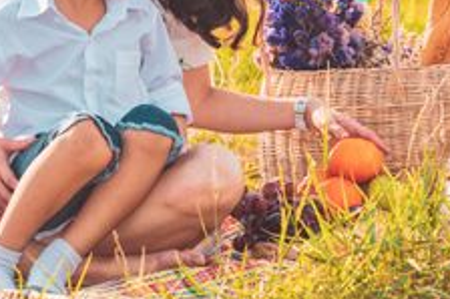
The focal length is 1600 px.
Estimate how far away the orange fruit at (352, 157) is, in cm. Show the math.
Opposite edges: (327, 160), (385, 160)
Physical span ≈ 14.6 cm
Span in the image = 385 - 327 = 58 px
Depth = focal length · physical span / span in the image = 1600 · 14.6 / 58 = 402.8 cm
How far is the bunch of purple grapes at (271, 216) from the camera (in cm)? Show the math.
Opposite edges: (233, 240), (319, 220)
Physical span ≈ 21.2 cm
Span in the image = √((319 - 233)² + (240 - 220)²) = 88 px
Depth = focal length · physical span / span in the image = 1600 · 21.2 / 88 = 385.5 cm
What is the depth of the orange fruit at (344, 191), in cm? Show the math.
Opposite edges: (317, 193), (365, 193)
Physical span ≈ 11.9 cm
Span in the image = 365 - 317 = 48 px
Depth = focal length · physical span / span in the image = 1600 · 11.9 / 48 = 396.7 cm
